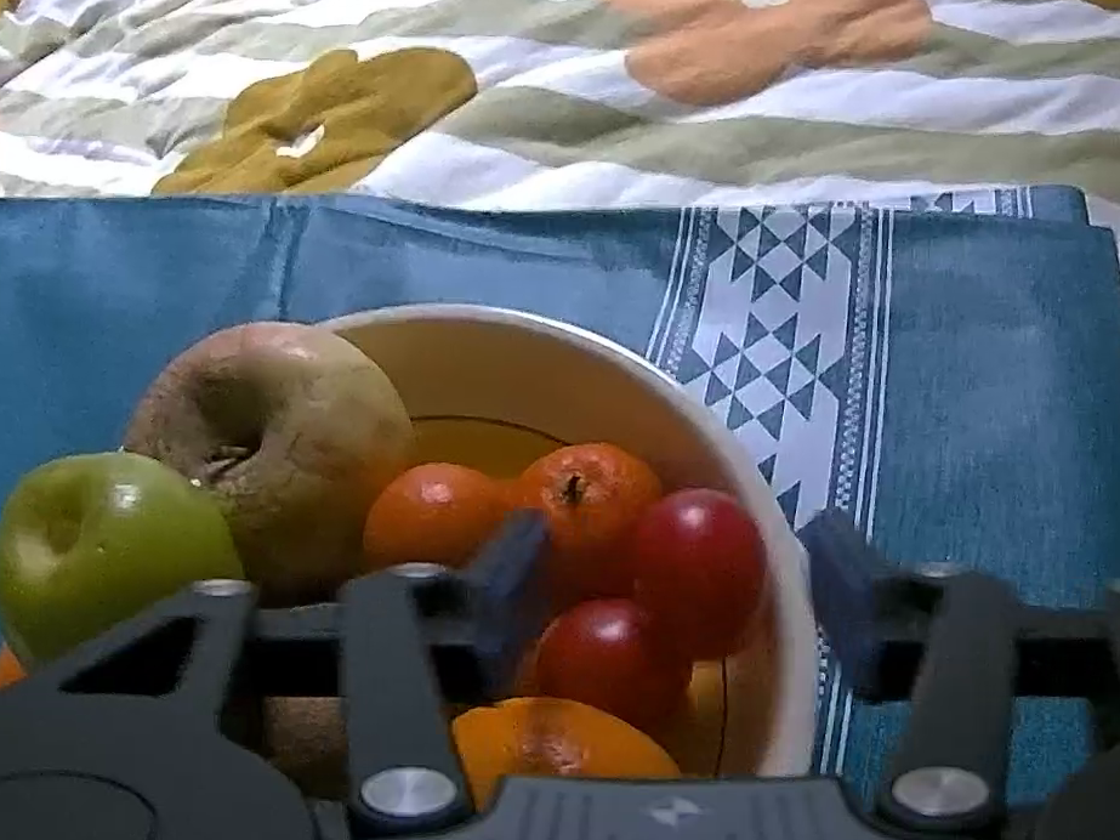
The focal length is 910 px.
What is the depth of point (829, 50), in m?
0.700
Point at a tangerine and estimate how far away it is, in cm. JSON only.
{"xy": [593, 499], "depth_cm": 20.1}
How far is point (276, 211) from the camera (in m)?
0.342
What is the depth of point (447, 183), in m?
0.641
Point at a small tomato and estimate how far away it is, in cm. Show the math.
Pixel: (699, 566)
Edge pixels: (650, 506), (751, 635)
Apparent size = √((751 − 650)² + (635 − 506)²) = 164 px
Real size ≈ 3.5 cm
Depth = focal length × real size ÷ apparent size = 910 × 3.5 ÷ 164 = 19.4 cm
